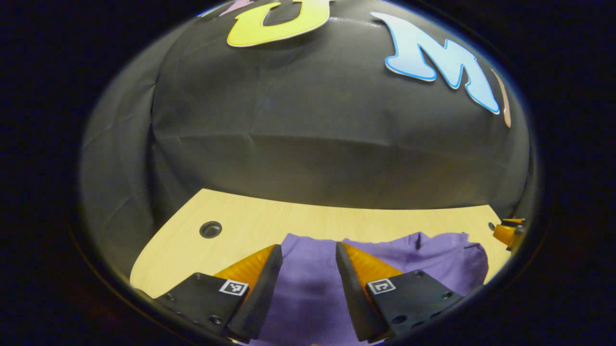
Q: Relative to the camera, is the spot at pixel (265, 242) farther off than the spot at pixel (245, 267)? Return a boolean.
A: true
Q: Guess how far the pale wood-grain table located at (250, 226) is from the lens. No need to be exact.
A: 290 millimeters
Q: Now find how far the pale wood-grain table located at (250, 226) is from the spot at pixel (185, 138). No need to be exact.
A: 358 millimeters
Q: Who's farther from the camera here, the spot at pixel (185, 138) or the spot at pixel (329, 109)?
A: the spot at pixel (185, 138)
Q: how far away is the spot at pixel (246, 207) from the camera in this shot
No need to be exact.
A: 339 millimeters
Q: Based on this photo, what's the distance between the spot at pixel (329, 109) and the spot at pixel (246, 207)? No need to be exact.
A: 305 millimeters
